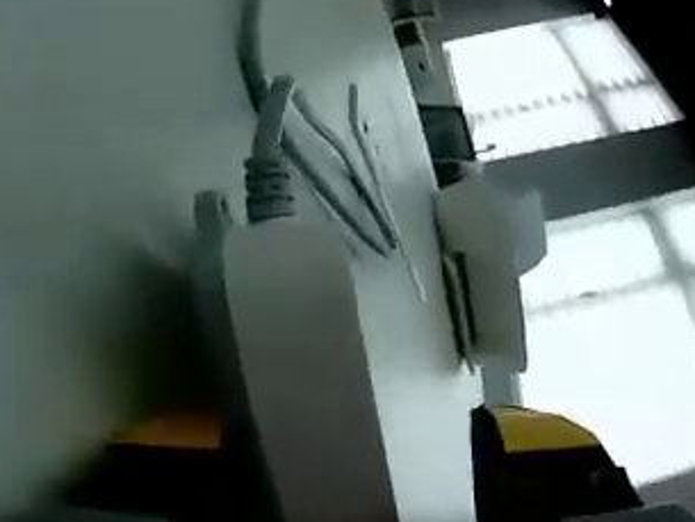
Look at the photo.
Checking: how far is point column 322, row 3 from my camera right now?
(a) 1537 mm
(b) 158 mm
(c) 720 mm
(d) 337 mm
d
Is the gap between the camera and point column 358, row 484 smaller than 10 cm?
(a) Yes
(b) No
a
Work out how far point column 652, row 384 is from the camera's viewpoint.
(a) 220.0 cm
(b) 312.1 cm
a
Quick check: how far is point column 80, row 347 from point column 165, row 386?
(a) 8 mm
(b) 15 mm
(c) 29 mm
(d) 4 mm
c
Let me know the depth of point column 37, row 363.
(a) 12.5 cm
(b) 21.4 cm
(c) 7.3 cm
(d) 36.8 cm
c
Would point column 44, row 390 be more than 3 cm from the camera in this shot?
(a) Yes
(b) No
a
